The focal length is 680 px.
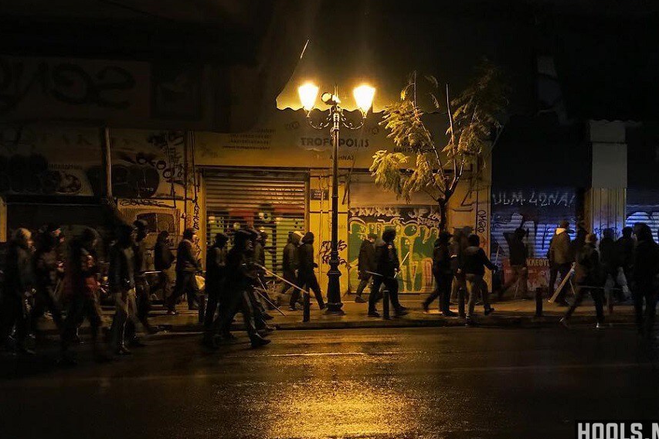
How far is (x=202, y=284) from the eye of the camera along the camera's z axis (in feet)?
46.3

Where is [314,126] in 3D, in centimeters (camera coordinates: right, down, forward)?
(-35, -220, 1608)

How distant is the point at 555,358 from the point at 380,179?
630cm

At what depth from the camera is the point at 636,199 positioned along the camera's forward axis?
17.6 m

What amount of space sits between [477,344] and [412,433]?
4969 millimetres

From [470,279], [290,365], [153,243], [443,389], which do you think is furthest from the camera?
[153,243]

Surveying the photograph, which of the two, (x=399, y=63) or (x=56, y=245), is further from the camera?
(x=399, y=63)

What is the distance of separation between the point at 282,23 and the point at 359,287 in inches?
510

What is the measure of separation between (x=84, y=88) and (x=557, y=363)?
7358mm

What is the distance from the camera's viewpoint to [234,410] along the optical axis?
654 centimetres

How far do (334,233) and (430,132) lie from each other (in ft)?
11.5

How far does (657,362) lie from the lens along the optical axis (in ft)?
28.8

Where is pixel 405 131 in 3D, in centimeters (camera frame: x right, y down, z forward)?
(161, -186, 1436)

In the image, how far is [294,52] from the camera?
3.67 meters

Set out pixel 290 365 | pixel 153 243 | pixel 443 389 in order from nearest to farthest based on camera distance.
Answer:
pixel 443 389, pixel 290 365, pixel 153 243

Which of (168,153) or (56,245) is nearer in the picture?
(56,245)

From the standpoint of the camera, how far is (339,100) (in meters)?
15.7

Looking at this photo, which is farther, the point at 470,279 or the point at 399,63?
the point at 399,63

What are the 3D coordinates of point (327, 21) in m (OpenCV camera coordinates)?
(-0.04, -4.90, 16.81)

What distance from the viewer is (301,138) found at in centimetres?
1608

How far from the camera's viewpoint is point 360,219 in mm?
16906

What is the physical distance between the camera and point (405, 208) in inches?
672

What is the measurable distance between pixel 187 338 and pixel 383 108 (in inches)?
293
